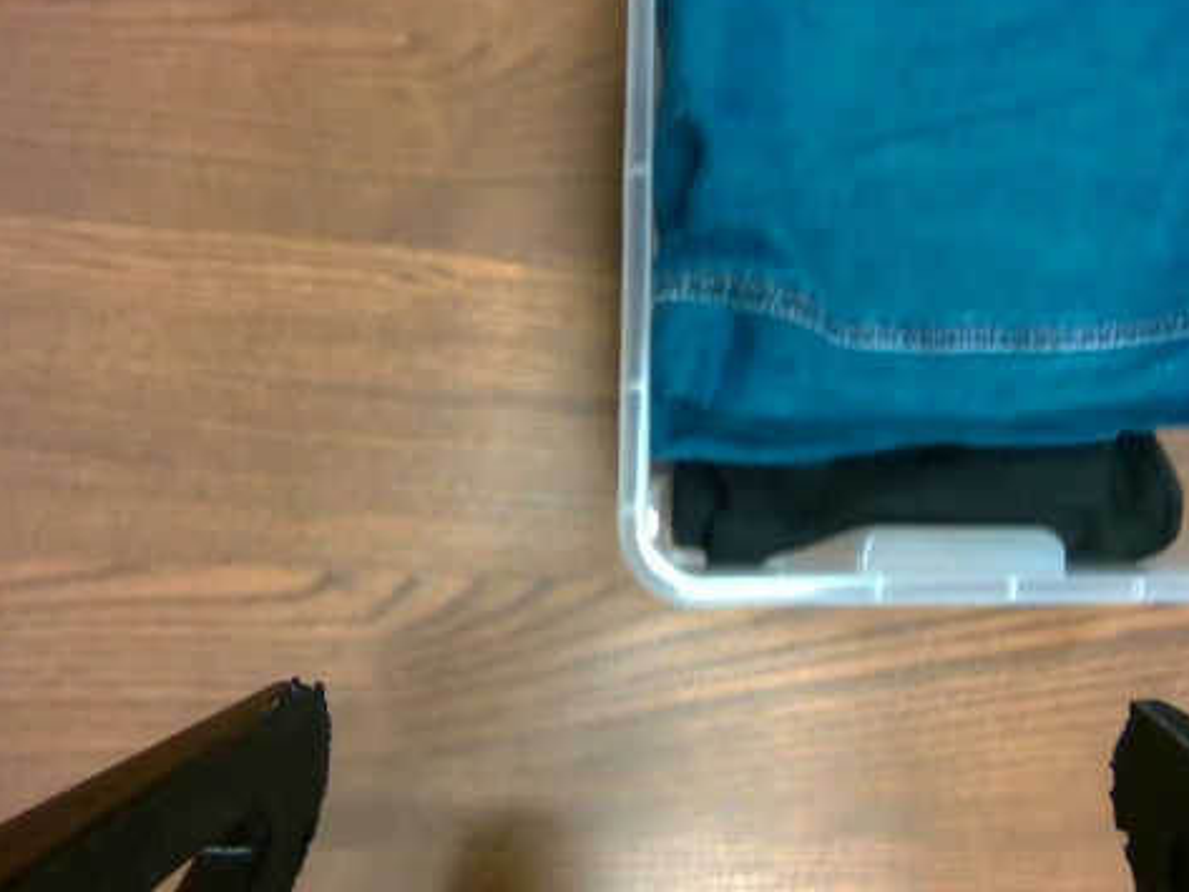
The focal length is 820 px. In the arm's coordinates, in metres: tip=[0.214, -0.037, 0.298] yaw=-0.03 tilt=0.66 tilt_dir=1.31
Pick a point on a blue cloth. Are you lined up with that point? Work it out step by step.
Blue cloth: pixel (961, 252)
Going straight down, the gripper lands at: (602, 624)
Offset right in the picture ~ 0.131 m
Offset up in the picture ~ 0.149 m
Picture right, in the arm's axes = (cos(yaw), sin(yaw)) = (cos(-0.03), sin(-0.03)) = (1.000, -0.030)
Picture up, in the arm's axes = (-sin(yaw), cos(yaw)) = (0.030, 1.000)
Move = offset right * picture right + offset up * picture up = 0.131 * (1.000, -0.030) + 0.149 * (0.030, 1.000) = (0.135, 0.145) m
Goal = tip + move = (0.214, -0.037) + (0.135, 0.145) = (0.349, 0.108) m
Length of the move = sqrt(0.135**2 + 0.145**2) = 0.198 m
Lined up (within 0.02 m)? 0.198 >= 0.02, so no
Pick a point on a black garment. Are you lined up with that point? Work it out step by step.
Black garment: pixel (1097, 491)
Going straight down, the gripper lands at: (602, 624)
Offset right in the picture ~ 0.214 m
Offset up in the picture ~ 0.061 m
Picture right, in the arm's axes = (cos(yaw), sin(yaw)) = (cos(-0.03), sin(-0.03)) = (1.000, -0.030)
Picture up, in the arm's axes = (-sin(yaw), cos(yaw)) = (0.030, 1.000)
Move = offset right * picture right + offset up * picture up = 0.214 * (1.000, -0.030) + 0.061 * (0.030, 1.000) = (0.216, 0.055) m
Goal = tip + move = (0.214, -0.037) + (0.216, 0.055) = (0.430, 0.018) m
Length of the move = sqrt(0.216**2 + 0.055**2) = 0.223 m
Lined up (within 0.02 m)? 0.223 >= 0.02, so no
